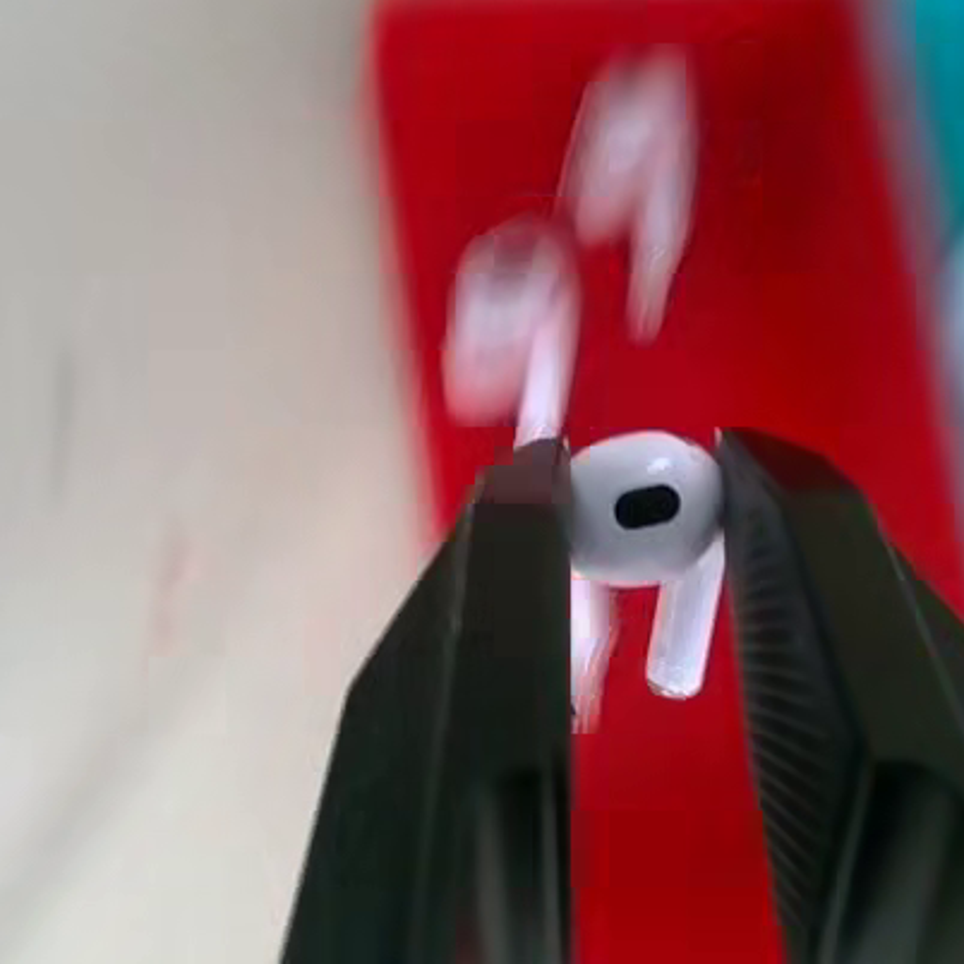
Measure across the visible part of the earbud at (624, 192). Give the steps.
Real size ≈ 2.2 cm
Edges: (561, 187), (690, 198)
Size in the image = √((690 - 561)² + (198 - 187)²) = 129 px
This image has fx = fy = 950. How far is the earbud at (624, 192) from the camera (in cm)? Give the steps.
Depth = focal length × real size / size in the image = 950 × 2.2 / 129 = 16.2 cm
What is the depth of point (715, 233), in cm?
16.5
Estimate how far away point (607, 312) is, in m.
0.16
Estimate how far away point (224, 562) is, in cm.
14.9
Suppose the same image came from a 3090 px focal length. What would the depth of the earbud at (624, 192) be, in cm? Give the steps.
Depth = focal length × real size / size in the image = 3090 × 2.2 / 129 = 52.7 cm
